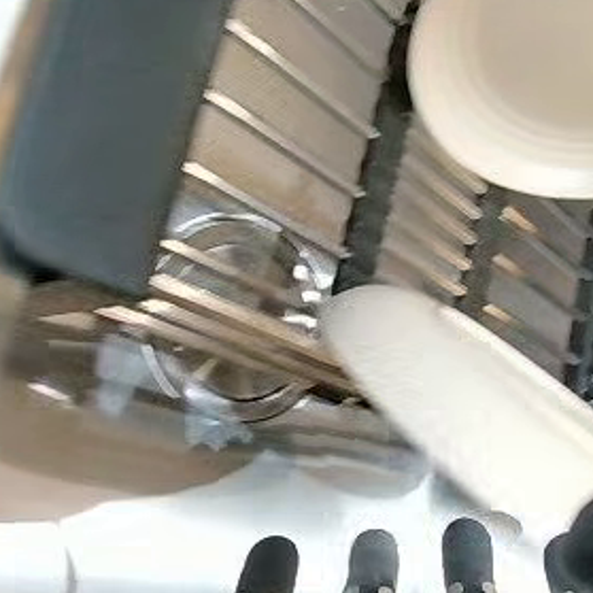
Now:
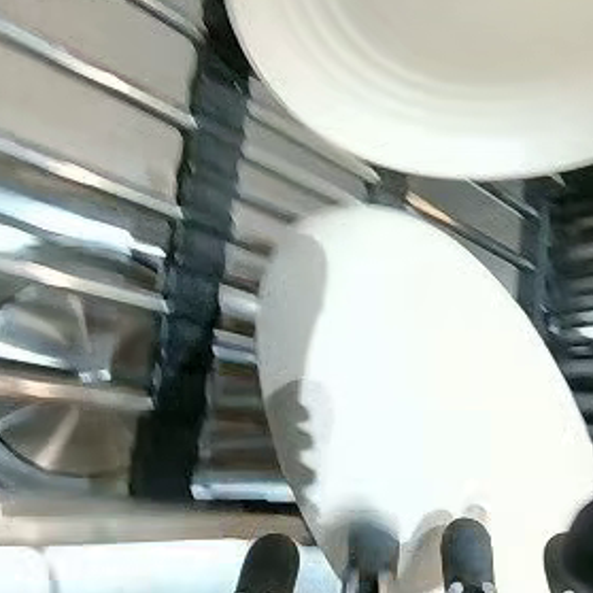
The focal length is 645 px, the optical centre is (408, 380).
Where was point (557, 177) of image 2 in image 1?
out of view
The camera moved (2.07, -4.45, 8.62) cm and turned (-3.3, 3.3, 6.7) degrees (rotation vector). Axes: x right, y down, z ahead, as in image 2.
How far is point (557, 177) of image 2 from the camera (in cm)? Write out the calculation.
Same point in image 1: out of view, so can't triangulate
Estimated depth ≈ 34.9 cm
